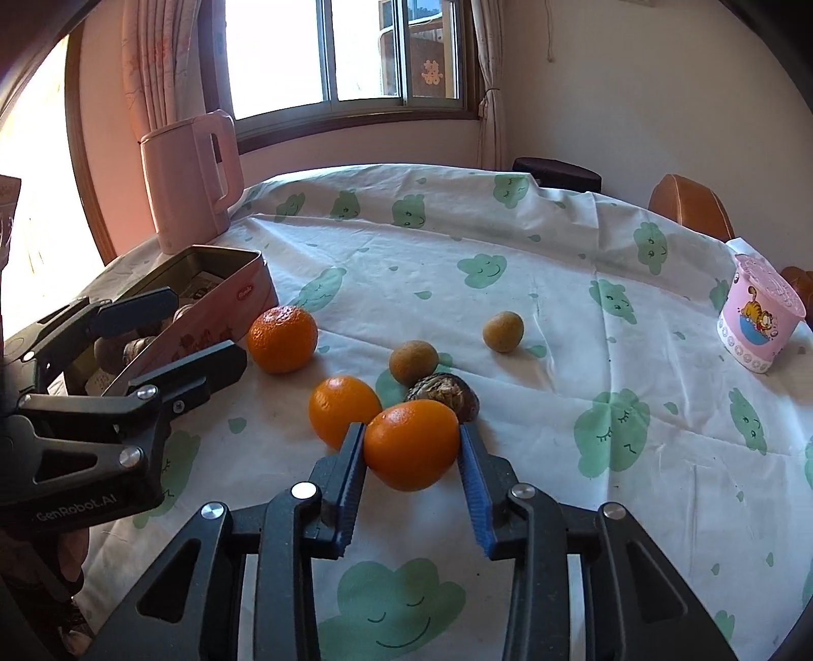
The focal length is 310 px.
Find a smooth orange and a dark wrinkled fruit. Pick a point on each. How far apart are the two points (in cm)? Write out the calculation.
Smooth orange: pixel (410, 441), depth ≈ 10.2 cm
Dark wrinkled fruit: pixel (447, 389), depth ≈ 14.8 cm
Offset across the image ≈ 2.1 cm
Depth offset = 14.8 - 10.2 = 4.6 cm
Total distance = √(offset across the image² + depth offset²) = √(2.1² + 4.6²) = 5.1 cm
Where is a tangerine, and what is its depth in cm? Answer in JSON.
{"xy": [283, 336], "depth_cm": 17.5}
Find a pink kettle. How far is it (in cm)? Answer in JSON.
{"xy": [190, 203], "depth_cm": 35.2}
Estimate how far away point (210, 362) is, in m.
0.10
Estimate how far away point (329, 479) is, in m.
0.08
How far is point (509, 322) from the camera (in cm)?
18.6
